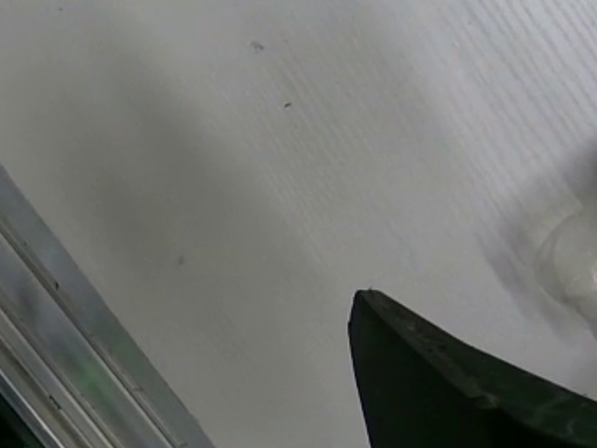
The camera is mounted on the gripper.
Give me the range from the camera to point (183, 262). Report lengths in m. 0.326
Could you check which is nearer to the camera, point (506, 406) or point (229, 253)? point (506, 406)
Estimate how far from the lens point (474, 197) is. Report lengths in m. 0.311
